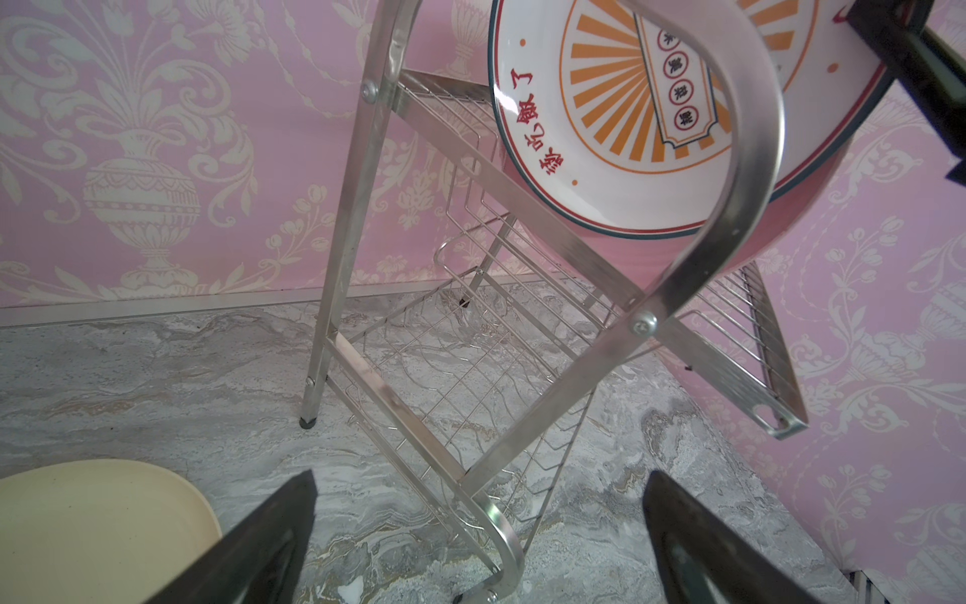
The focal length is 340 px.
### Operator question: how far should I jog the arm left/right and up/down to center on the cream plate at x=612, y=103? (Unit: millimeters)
right: 91, up: 94

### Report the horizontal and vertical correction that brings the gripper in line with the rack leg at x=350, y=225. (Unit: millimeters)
left: 78, up: 30

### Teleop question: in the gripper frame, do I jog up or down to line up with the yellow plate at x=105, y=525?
down

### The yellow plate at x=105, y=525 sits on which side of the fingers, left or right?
left

